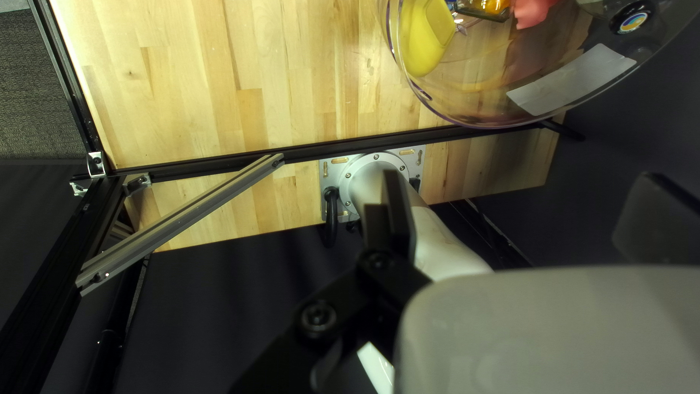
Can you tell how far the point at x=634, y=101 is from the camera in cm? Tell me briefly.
Roughly 60.7 cm from the viewpoint.
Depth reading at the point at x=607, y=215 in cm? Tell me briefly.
It's about 14.6 cm away.
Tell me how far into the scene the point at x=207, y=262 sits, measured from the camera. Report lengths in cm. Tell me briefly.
Depth: 90.6 cm.
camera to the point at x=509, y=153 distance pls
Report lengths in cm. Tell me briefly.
Around 72.4 cm.
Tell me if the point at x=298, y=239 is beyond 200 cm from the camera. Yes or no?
no
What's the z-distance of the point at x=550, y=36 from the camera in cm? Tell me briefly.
Looks like 52.4 cm.
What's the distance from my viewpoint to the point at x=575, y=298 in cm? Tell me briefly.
Estimated at 7.2 cm.
